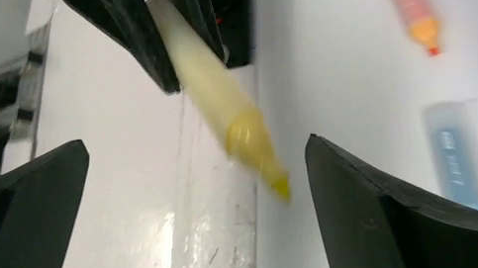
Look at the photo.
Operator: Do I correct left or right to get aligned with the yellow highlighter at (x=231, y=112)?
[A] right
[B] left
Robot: [A]
